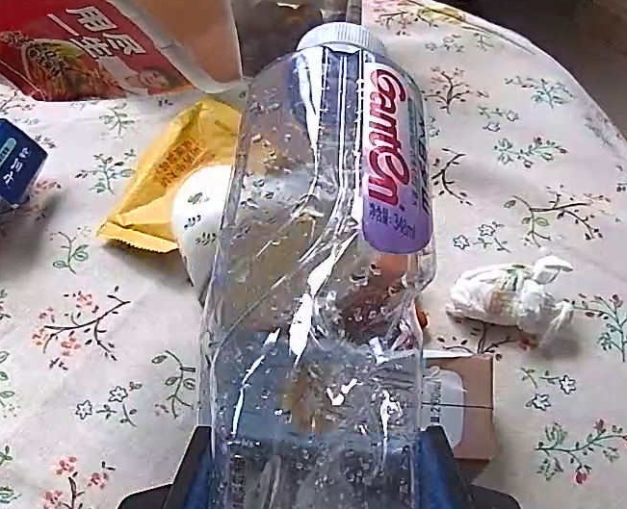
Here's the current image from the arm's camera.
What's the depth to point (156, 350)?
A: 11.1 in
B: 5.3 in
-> A: 11.1 in
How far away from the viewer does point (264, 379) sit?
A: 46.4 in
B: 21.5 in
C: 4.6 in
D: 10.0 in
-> C: 4.6 in
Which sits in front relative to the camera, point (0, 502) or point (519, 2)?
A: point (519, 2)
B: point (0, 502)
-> B: point (0, 502)
